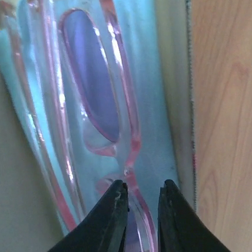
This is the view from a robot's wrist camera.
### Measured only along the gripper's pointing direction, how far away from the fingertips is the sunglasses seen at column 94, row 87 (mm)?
34

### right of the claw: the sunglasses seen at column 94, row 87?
No

